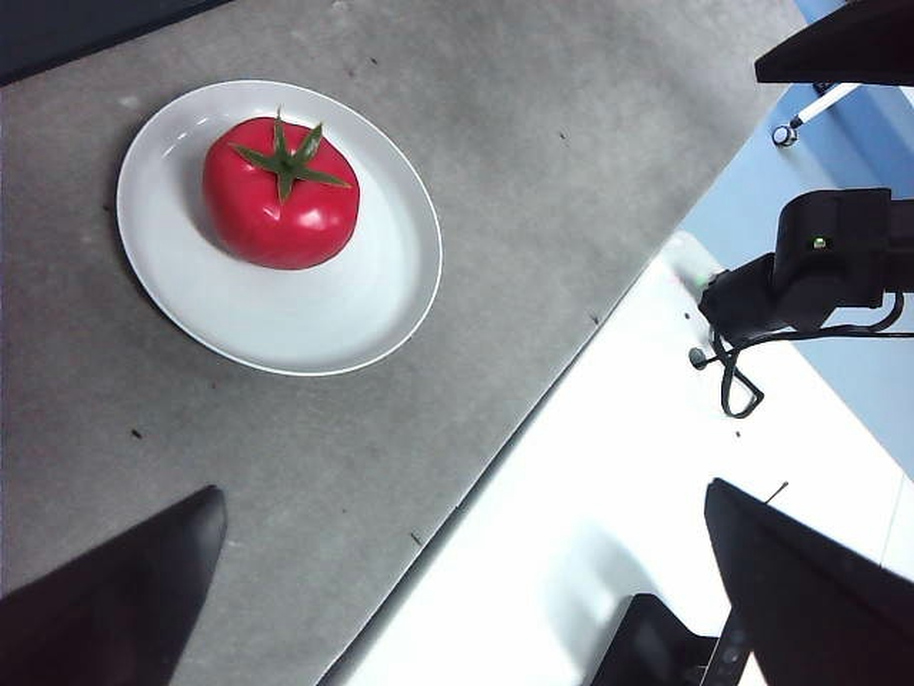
What forward distance along the tool axis separates the fingertips from the tomato?
A) 0.233m B) 0.351m C) 0.529m
-> A
What forward distance along the tool axis separates the fingertips from the plate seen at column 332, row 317?
A) 0.265m B) 0.071m C) 0.137m D) 0.512m
-> A
So if I just push forward from here, do I pass within 0.05m of the tomato?
A) No B) Yes
-> A
Should the end effector go left or right so it's aligned with the plate?
A) right B) left
-> B
